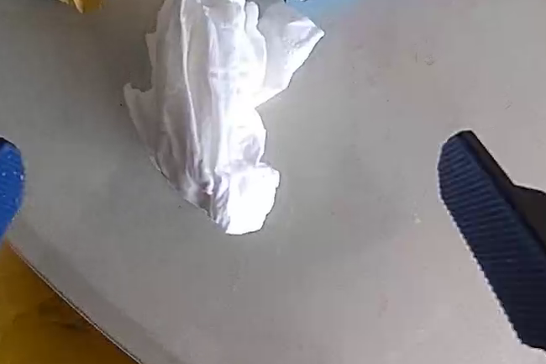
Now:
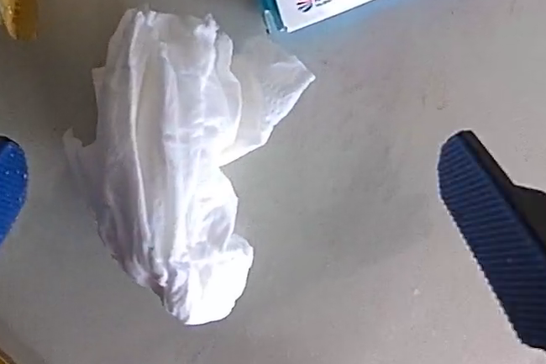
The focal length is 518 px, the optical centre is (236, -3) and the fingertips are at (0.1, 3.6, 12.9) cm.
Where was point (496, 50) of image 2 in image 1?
[476, 17]
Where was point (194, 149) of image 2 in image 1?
[231, 86]
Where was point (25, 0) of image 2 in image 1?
out of view
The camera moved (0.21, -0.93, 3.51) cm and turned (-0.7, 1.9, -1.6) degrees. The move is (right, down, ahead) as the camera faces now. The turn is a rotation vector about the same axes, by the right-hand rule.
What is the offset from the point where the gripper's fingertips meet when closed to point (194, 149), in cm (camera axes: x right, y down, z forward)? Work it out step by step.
Same point in image 1: (231, 86)
Lens distortion: small
Without the rotation = (231, 86) rotated by (0.7, -1.9, 1.6) degrees = (211, 79)
Disparity in y = 79 - 149 = -70 px
Pixels from centre = 79 - (-3) = 82 px
Depth = (focal length · move down - pixels from centre · move ahead) / disparity = (518 · (-0.93) - 82 · 3.51) / (-70) = (-481.74 - 287.82) / (-70) = -769.56 / (-70) = 11.0 cm
Right of the camera = (x - centre x) · depth / focal length = (194 - 236) · 11.0 / 518 = -0.9 cm
Down from the camera = (y - centre y) · depth / focal length = (149 - (-3)) · 11.0 / 518 = 3.2 cm
Offset = (right, down, depth) - fingertips = (-0.9, 3.2, 11.0) - (0.1, 3.6, 12.9) = (-1.0, -0.4, -1.9) cm
If I closed now, would that point be between the fingertips? yes
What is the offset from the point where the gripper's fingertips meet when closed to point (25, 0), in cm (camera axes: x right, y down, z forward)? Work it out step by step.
Same point in image 1: out of view, so can't triangulate
Depth by eye ≈ 12.6 cm
Right of the camera ≈ -5.4 cm
Down from the camera ≈ 0.1 cm
Offset = (right, down, depth) - fingertips = (-5.4, 0.1, 12.6) - (0.1, 3.6, 12.9) = (-5.5, -3.5, -0.3) cm
If I closed now, would that point be between the fingertips? no
